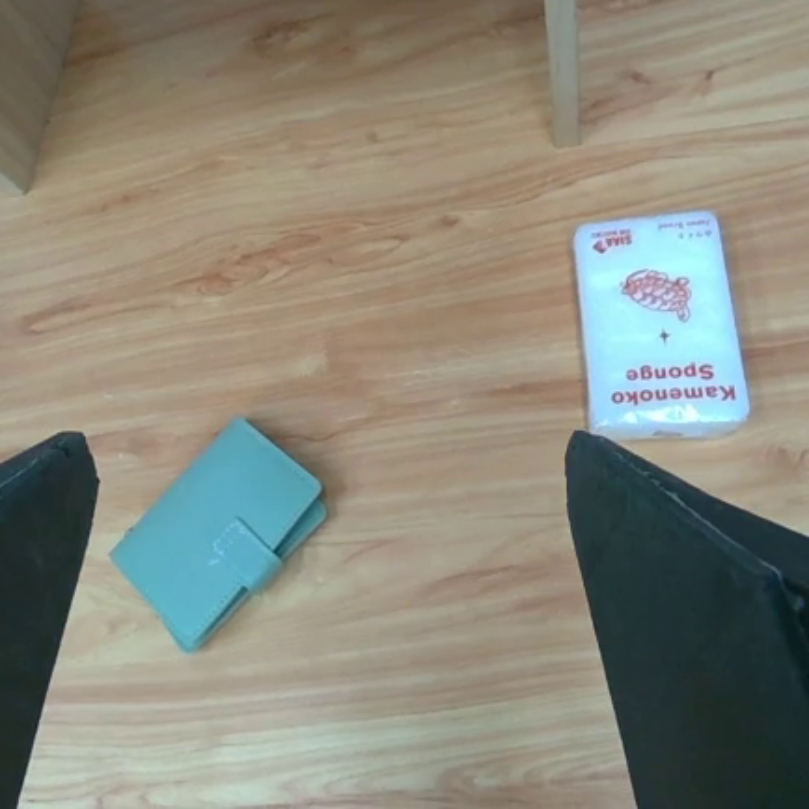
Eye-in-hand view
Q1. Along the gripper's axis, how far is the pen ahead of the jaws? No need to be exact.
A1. Pen not found.

Q2. Find a white sponge pack and give the pixel.
A2. [660, 325]

Q3. Is the card holder near [219, 532] sitting left or right of the fingertips?
A3. Left.

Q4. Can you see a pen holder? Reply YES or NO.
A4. NO.

